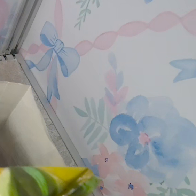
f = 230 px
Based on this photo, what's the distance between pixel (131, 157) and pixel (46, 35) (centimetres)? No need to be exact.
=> 33 cm
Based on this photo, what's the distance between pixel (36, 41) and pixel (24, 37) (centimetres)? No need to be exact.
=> 5 cm
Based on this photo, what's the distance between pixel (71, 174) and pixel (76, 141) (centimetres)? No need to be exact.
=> 52 cm
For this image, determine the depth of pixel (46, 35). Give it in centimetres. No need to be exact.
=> 62 cm
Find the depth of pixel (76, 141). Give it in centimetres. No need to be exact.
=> 60 cm
